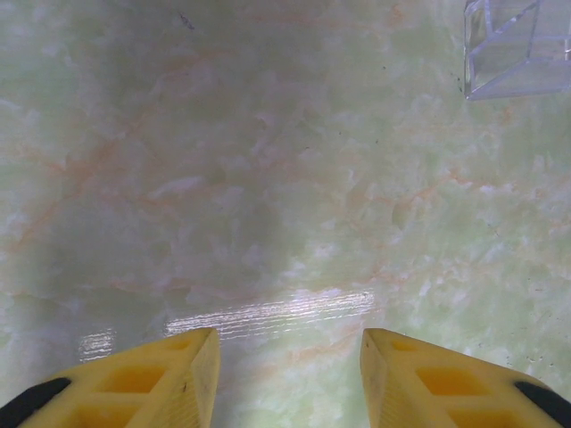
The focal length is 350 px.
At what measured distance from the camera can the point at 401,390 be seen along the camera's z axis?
0.065 metres

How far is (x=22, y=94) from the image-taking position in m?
0.167

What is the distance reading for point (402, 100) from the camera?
23.7 centimetres

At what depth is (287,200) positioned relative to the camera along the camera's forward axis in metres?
0.222

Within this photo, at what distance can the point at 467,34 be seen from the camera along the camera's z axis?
246 millimetres

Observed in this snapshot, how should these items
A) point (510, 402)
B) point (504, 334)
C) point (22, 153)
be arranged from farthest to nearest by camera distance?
1. point (504, 334)
2. point (22, 153)
3. point (510, 402)

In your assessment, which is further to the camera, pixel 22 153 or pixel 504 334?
pixel 504 334

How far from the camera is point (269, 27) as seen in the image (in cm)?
20.0

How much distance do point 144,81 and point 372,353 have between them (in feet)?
0.564

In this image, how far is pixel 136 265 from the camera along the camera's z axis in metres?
0.198

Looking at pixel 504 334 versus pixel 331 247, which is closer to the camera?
pixel 331 247

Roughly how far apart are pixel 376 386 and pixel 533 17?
309 mm

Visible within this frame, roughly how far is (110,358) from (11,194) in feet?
0.479

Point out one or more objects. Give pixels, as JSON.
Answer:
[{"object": "clear plastic box", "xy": [517, 45]}]

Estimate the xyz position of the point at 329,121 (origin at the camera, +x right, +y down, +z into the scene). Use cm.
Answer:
(2.8, -5.8, 22.2)

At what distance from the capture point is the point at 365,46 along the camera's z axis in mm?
222

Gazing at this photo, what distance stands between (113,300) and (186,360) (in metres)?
0.147

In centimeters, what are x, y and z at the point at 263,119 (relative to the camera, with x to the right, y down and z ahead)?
(-1.3, -5.6, 20.8)
